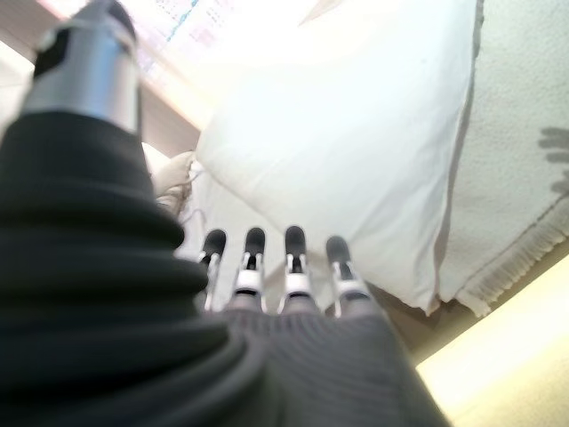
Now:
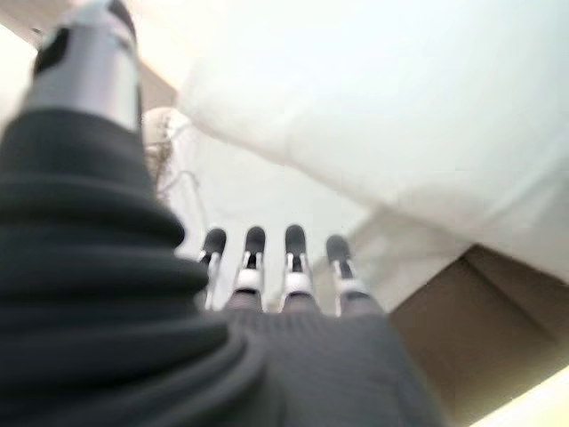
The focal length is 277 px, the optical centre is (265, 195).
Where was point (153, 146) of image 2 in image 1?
[176, 186]
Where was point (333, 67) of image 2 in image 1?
[284, 152]
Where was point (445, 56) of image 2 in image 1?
[334, 157]
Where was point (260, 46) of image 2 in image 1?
[250, 125]
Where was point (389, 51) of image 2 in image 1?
[311, 148]
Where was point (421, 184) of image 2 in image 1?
[320, 232]
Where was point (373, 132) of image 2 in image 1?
[298, 198]
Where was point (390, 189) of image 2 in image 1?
[307, 234]
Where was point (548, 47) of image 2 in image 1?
[378, 159]
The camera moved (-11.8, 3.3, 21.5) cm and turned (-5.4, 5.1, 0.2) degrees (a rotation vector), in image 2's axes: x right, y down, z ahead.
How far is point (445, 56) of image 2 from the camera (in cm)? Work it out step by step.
In image 1: (334, 157)
Lens distortion: too large to triangulate
Depth ≈ 32.5 cm
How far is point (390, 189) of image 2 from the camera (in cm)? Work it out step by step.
In image 1: (307, 234)
Lens distortion: small
With the camera's turn undone = (307, 234) rotated by (5.4, -5.1, -0.2) degrees = (282, 207)
Disparity in x = 282 − 390 = -108 px
Pixels from centre = 282 − 265 = 17 px
Depth = (focal length × move right − pixels from centre × move ahead) ÷ disparity = (277 × (-11.8) − 17 × 21.5) ÷ (-108) = (-3268.6 − 365.5) ÷ (-108) = -3634.1 ÷ (-108) = 33.6 cm
